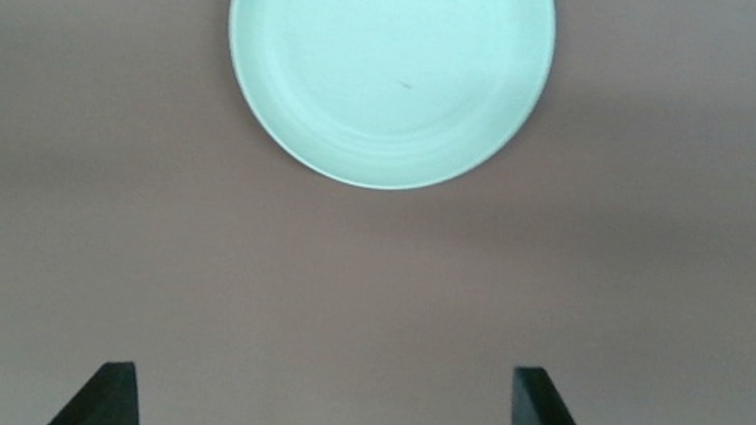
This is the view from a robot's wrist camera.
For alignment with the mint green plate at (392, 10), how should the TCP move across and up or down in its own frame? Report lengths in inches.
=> It's 1.1 inches to the right and 4.9 inches up.
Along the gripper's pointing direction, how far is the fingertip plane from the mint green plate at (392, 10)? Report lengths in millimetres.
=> 312 millimetres from the fingertips.
